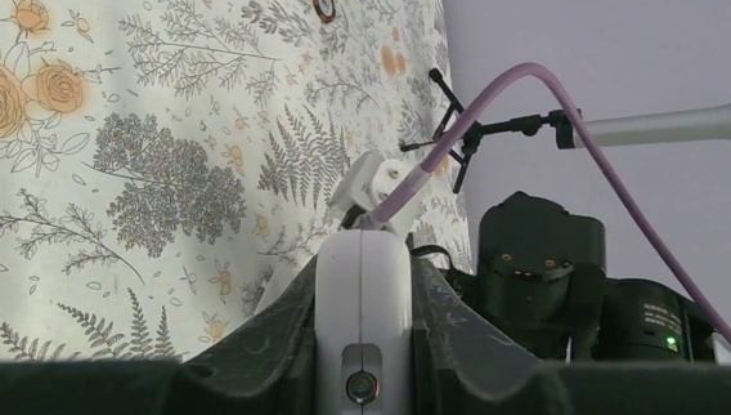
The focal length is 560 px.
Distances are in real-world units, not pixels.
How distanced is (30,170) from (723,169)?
0.822m

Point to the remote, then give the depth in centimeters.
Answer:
(363,321), 9.3 centimeters

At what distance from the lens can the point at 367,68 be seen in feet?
2.107

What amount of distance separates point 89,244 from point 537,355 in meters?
0.263

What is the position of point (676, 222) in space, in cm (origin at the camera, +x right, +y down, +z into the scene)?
(45.1, 2.1, 78.3)

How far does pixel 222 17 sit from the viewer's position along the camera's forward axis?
431 millimetres

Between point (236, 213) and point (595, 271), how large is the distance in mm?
257

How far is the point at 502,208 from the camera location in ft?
1.012

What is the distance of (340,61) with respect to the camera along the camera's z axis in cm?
59.0

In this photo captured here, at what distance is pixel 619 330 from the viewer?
326 mm

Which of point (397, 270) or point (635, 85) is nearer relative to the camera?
point (397, 270)

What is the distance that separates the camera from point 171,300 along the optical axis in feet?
1.174

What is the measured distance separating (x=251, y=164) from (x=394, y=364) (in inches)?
14.56

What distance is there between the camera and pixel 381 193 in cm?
31.5

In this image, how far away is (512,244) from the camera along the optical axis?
290mm

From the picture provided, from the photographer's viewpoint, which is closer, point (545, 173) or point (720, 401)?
point (720, 401)

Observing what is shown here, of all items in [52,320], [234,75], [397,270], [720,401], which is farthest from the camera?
[234,75]

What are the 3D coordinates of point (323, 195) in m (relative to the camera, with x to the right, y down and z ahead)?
(-0.039, -0.012, 0.529)
